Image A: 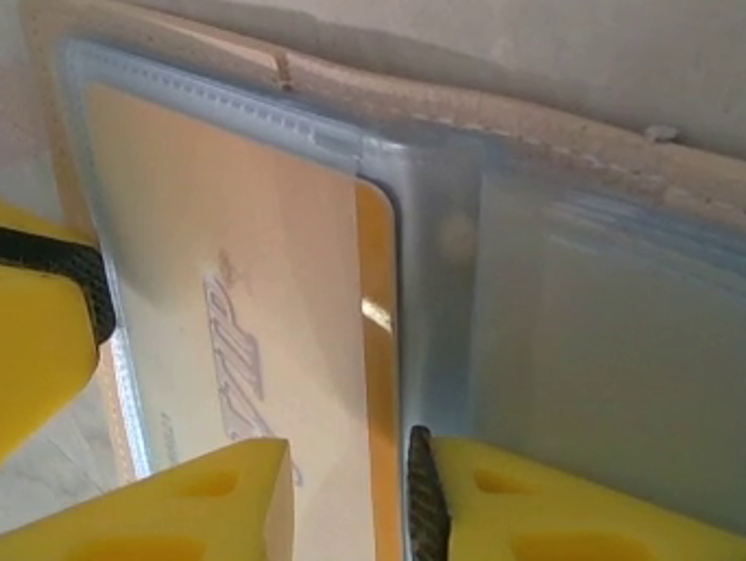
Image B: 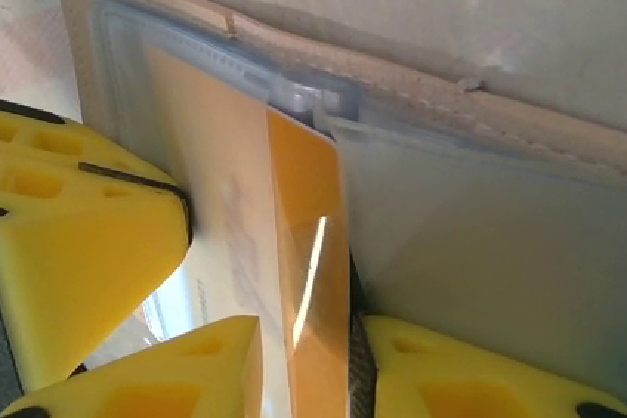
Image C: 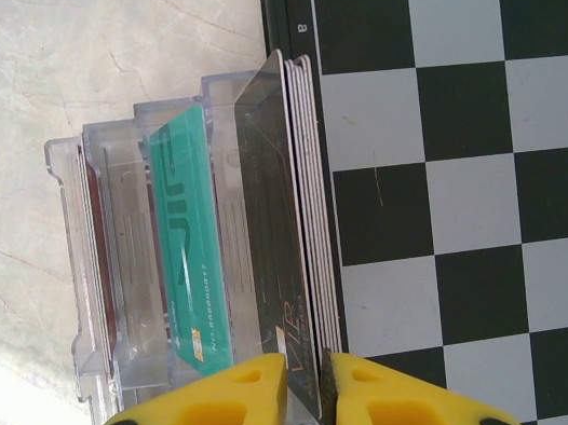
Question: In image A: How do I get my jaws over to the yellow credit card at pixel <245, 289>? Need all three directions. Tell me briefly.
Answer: 1.4 cm left, 1.0 cm up and 2.2 cm forward.

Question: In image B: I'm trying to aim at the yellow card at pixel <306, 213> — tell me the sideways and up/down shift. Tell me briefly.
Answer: Correction is 0.0 cm left and 2.1 cm up.

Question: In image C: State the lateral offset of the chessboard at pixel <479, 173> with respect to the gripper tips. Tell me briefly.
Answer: It's 7.5 cm right.

